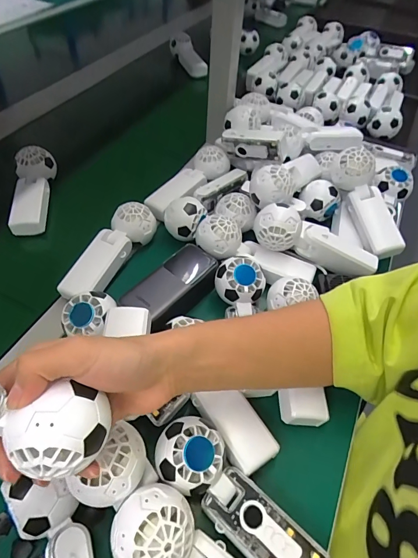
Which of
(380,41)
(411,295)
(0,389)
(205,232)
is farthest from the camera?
(380,41)

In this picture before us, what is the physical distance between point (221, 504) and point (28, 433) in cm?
19.1

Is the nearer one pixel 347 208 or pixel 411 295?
pixel 411 295

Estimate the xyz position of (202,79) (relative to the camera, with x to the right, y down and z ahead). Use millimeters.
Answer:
(-17, -511, 898)

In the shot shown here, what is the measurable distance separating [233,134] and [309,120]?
0.201 metres

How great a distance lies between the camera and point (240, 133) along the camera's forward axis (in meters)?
0.556

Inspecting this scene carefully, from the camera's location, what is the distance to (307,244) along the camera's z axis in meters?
0.473

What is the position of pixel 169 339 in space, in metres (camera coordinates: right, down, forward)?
(-0.029, 0.045, 0.258)

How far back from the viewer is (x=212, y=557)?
28.2cm

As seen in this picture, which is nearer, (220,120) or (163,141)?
(220,120)

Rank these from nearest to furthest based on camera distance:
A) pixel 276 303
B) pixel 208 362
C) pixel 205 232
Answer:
pixel 208 362 < pixel 276 303 < pixel 205 232

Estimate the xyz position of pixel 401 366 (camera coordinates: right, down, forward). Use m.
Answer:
(0.162, 0.074, 0.295)

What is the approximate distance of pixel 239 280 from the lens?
1.390 feet

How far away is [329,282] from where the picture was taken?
0.450m

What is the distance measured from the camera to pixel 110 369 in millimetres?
221

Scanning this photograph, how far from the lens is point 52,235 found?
1.824 ft

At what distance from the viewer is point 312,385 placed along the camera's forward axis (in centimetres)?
34.5

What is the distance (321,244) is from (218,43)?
40.4 centimetres

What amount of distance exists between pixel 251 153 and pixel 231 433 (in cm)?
42.4

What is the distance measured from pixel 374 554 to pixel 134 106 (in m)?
1.094

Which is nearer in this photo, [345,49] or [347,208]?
[347,208]

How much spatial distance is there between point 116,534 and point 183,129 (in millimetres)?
1027

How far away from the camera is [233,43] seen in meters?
0.602
